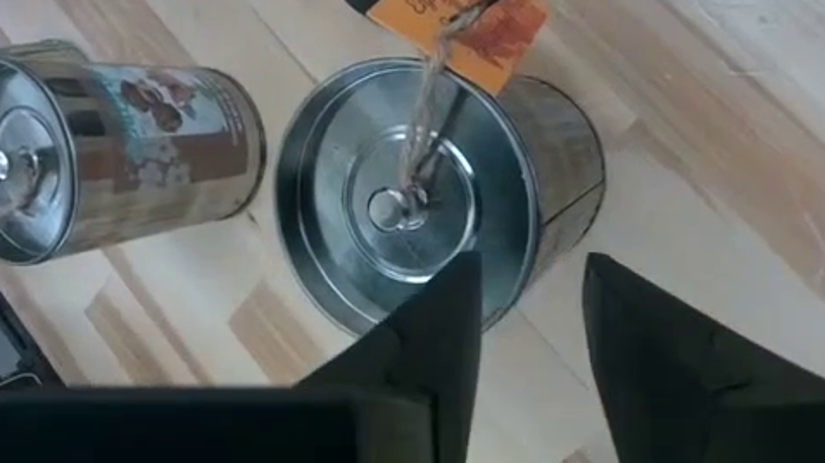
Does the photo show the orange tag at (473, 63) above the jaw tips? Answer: yes
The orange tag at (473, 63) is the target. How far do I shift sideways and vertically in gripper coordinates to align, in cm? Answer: left: 1.2 cm, then up: 3.5 cm
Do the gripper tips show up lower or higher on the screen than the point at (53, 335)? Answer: higher
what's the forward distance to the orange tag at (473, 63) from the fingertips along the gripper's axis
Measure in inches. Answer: 1.5 in
